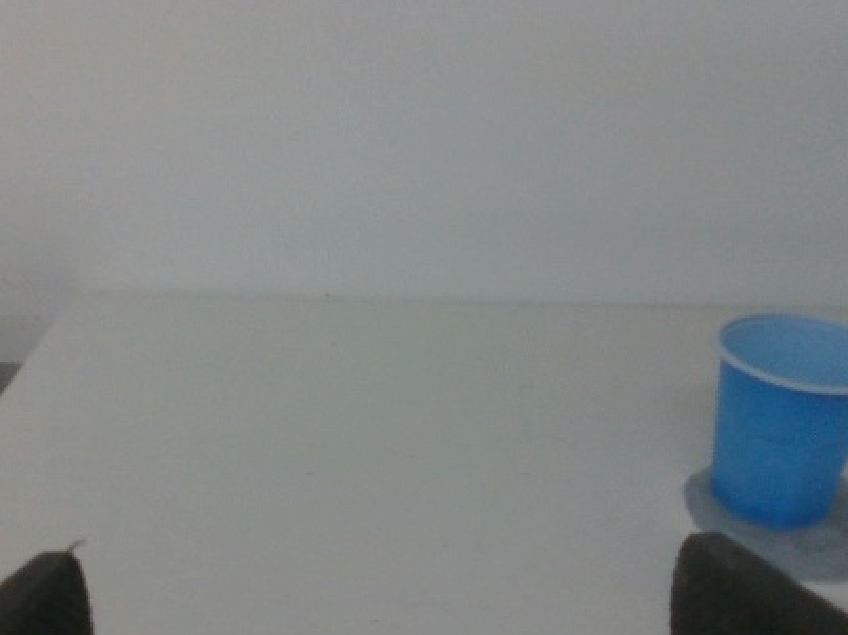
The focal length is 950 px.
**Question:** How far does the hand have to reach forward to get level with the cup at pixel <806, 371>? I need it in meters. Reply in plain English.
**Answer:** In the pointing direction, the distance still to close between the jaws and the cup at pixel <806, 371> is 0.281 meters.

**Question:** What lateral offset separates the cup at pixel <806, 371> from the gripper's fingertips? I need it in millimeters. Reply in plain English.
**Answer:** Taken left-right from the claw, the cup at pixel <806, 371> is located 193 millimeters right.

